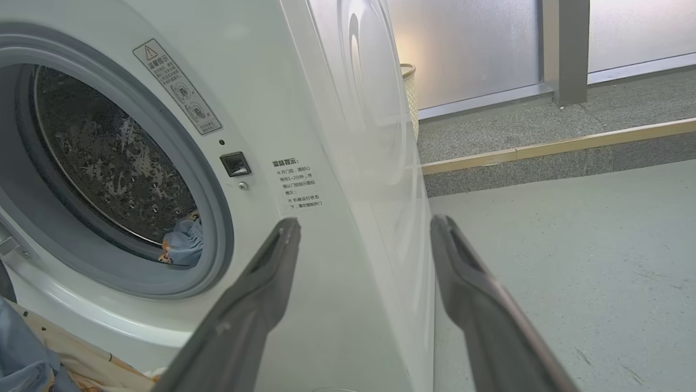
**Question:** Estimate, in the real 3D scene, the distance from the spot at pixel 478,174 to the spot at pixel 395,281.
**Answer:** 27.0 in

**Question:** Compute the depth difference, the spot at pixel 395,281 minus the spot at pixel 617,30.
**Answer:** -22.2 in

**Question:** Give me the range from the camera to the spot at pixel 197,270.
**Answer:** 16.5 in

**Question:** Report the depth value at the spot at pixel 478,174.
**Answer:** 38.7 in

